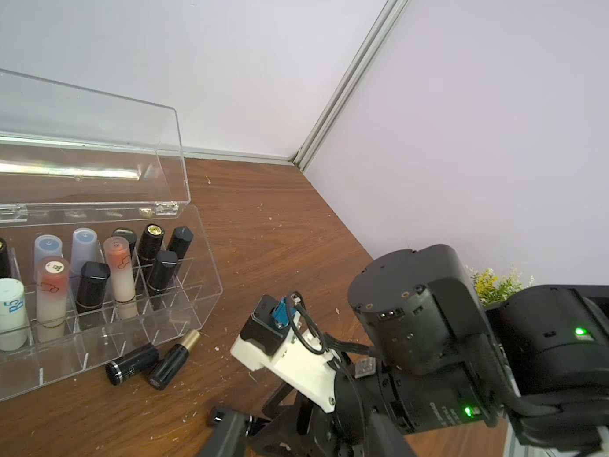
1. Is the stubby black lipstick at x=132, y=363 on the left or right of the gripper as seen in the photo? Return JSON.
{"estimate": "left"}
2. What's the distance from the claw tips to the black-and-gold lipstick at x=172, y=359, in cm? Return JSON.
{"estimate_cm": 24.0}
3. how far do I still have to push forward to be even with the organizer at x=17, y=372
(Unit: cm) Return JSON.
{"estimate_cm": 11.0}
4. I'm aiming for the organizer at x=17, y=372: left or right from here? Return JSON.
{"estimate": "left"}
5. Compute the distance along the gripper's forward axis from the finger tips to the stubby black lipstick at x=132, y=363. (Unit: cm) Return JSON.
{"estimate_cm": 14.0}
